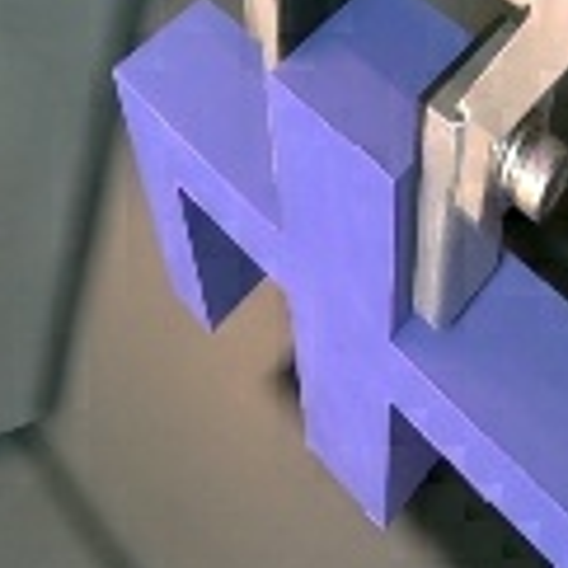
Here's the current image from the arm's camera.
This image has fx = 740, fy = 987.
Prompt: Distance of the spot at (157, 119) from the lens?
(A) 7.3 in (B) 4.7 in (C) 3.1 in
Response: (A) 7.3 in

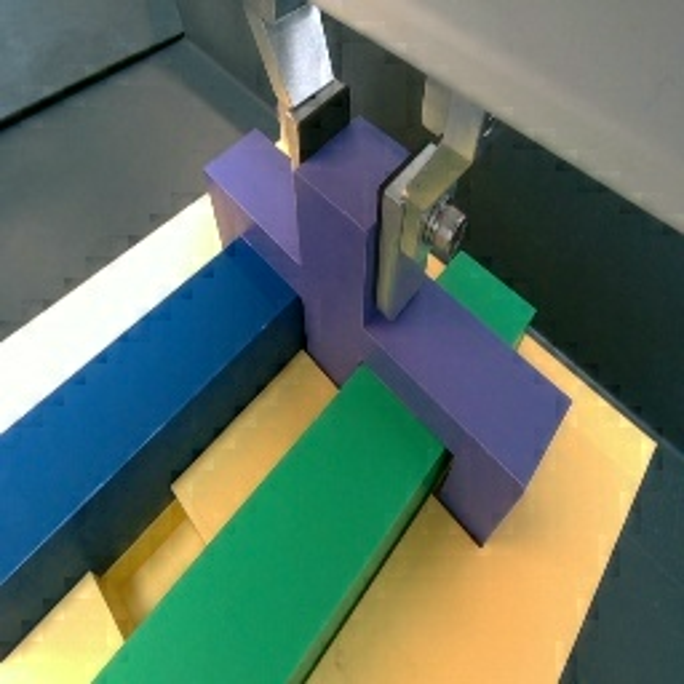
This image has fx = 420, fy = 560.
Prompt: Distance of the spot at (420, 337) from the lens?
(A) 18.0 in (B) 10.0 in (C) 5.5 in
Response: (C) 5.5 in

